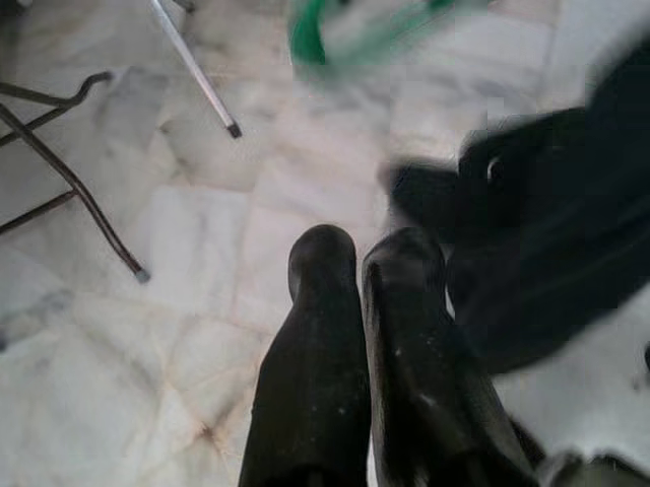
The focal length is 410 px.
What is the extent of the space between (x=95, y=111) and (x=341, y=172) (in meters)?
0.691

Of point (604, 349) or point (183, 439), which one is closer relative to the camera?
point (604, 349)

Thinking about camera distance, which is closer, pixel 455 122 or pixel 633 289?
pixel 633 289

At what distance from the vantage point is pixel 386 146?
0.848 m

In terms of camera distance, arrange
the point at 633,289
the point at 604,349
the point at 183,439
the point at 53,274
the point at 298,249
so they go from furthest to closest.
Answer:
the point at 53,274
the point at 183,439
the point at 604,349
the point at 633,289
the point at 298,249

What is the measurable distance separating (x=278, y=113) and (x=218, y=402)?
2.058 ft

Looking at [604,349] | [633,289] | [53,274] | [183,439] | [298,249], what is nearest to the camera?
[298,249]

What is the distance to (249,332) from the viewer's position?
0.802 m

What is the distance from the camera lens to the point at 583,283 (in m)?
0.164

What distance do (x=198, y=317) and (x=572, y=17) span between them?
992mm

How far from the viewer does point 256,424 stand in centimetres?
6.8

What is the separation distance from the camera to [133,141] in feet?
3.253

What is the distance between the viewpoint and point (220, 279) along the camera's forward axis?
2.770 feet

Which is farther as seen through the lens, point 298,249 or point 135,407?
point 135,407

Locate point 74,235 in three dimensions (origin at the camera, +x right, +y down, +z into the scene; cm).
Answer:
(-59.4, -2.7, 95.5)

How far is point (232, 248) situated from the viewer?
0.858 m

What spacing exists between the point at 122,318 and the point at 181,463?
1.057 feet

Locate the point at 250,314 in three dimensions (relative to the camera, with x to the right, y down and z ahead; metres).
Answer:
(-0.150, 0.133, 0.810)

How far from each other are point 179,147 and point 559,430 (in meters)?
0.939

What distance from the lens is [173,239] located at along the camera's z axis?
894 millimetres

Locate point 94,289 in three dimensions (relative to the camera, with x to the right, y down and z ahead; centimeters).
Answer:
(-51.6, 9.5, 90.4)

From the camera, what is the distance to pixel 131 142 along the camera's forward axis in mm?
992

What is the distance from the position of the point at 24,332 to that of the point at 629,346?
1.198m
